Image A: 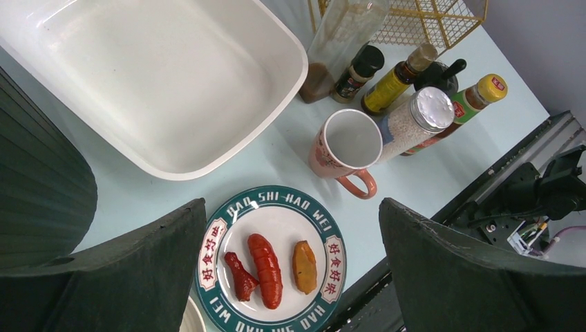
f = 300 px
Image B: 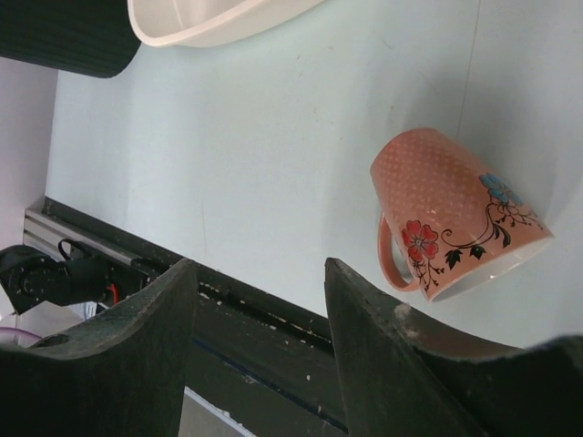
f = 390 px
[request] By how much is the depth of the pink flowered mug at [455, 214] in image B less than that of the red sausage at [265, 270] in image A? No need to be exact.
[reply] 146 mm
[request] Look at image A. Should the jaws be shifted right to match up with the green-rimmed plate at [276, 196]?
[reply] nope
